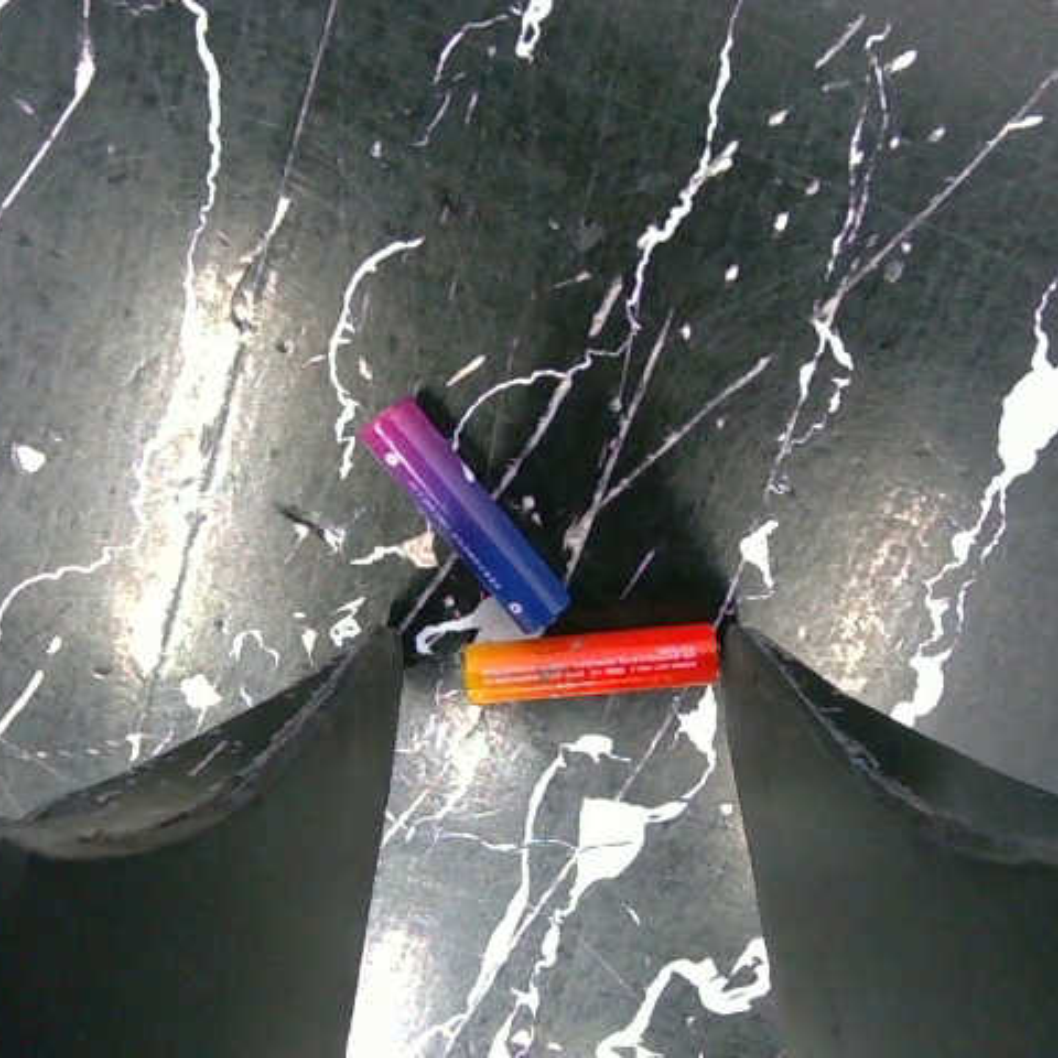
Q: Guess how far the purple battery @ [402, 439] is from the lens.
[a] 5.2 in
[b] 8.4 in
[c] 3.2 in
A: a
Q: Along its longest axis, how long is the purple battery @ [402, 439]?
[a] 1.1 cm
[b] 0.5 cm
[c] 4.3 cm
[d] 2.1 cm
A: c
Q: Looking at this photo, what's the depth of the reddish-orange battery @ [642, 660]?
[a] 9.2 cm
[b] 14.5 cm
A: b
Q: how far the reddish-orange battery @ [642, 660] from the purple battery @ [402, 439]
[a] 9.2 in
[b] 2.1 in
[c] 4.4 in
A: b
